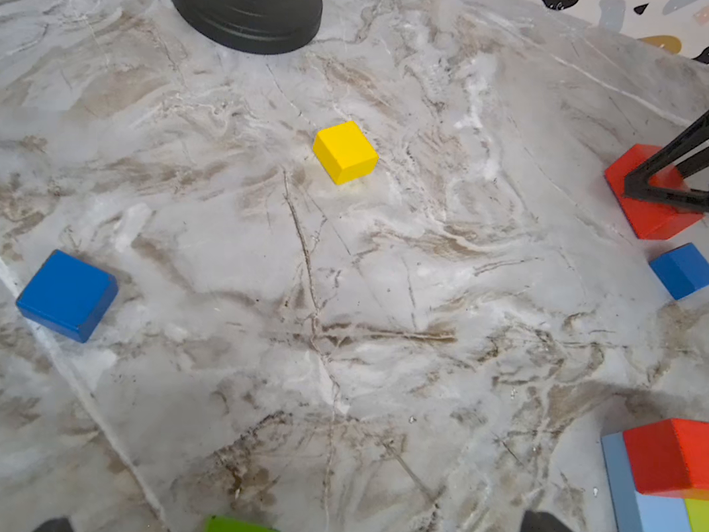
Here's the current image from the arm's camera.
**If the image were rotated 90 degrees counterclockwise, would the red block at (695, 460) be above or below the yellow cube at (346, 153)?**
above

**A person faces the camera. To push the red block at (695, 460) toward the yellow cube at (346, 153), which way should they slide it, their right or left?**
right

